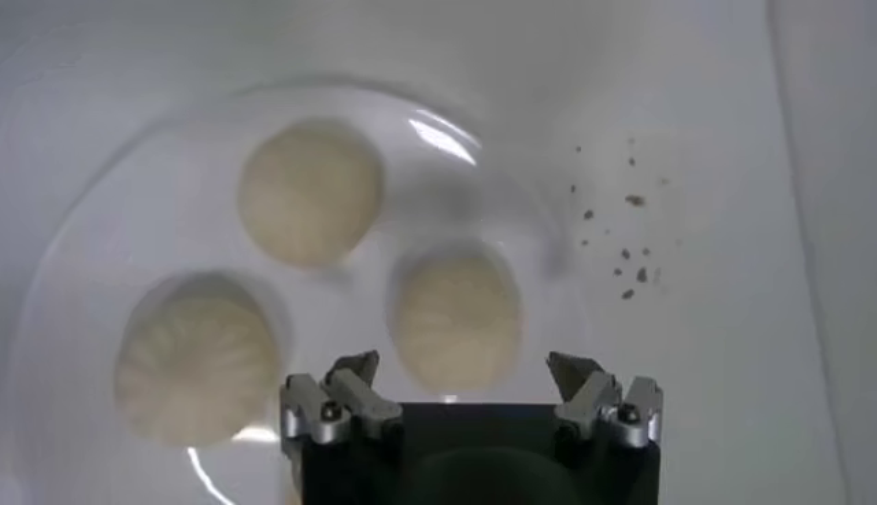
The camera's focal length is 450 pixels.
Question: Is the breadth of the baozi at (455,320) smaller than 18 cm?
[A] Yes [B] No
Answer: A

